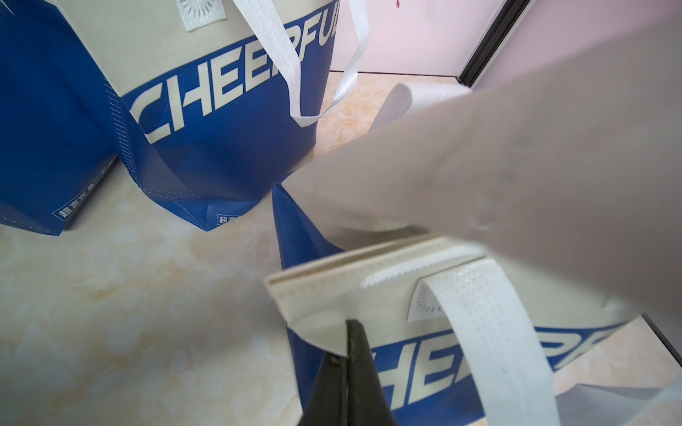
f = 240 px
**Farther one, the spot at pixel 518,312 or the spot at pixel 64,156?
(A) the spot at pixel 64,156 (B) the spot at pixel 518,312**
(A) the spot at pixel 64,156

**Which one is more distant from the lens: the spot at pixel 215,273 or the spot at pixel 302,157?
(A) the spot at pixel 302,157 (B) the spot at pixel 215,273**
(A) the spot at pixel 302,157

**The spot at pixel 196,251 is how far from the camera?
(A) 9.8 in (B) 16.8 in (C) 28.9 in**
(A) 9.8 in

